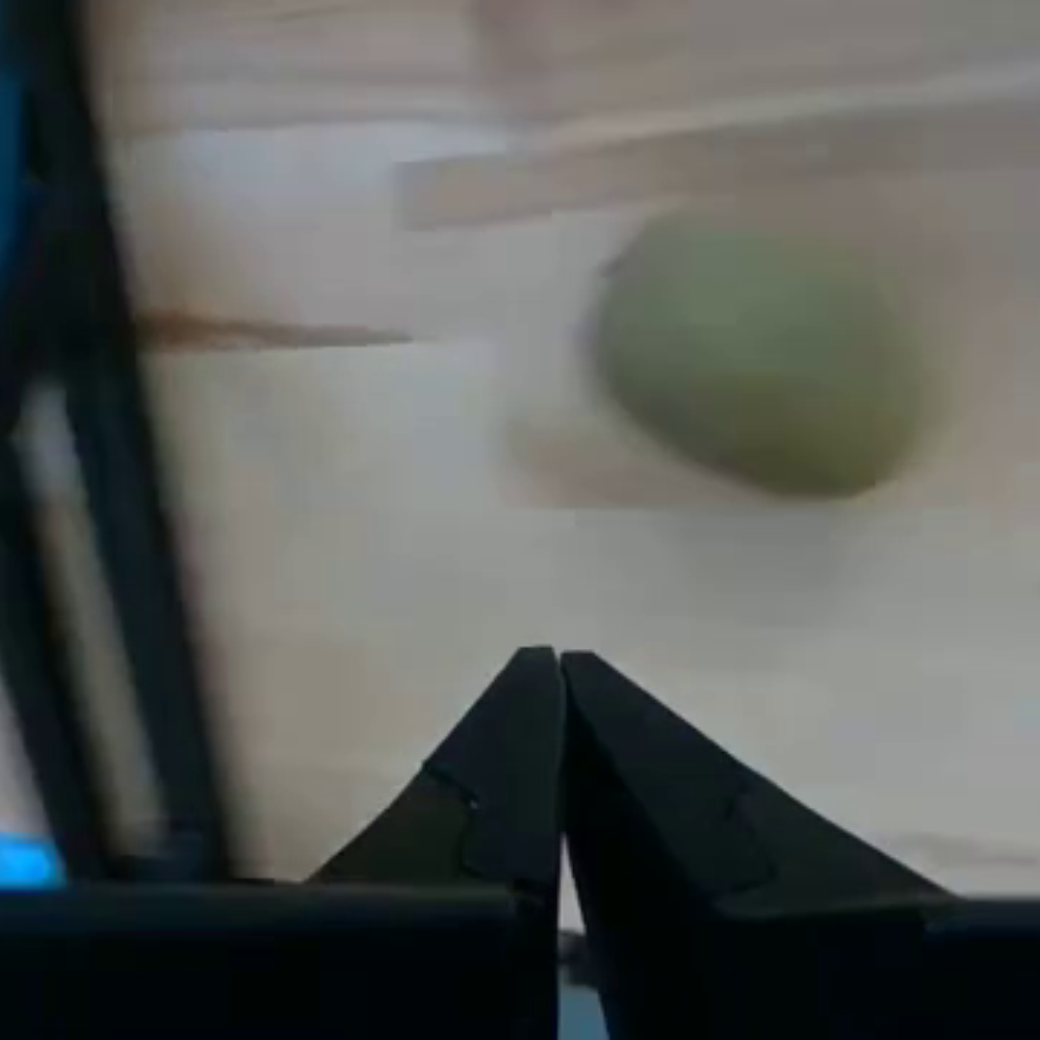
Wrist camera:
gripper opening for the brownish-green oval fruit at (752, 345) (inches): 2
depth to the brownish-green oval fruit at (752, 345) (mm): 217
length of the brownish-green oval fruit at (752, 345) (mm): 77
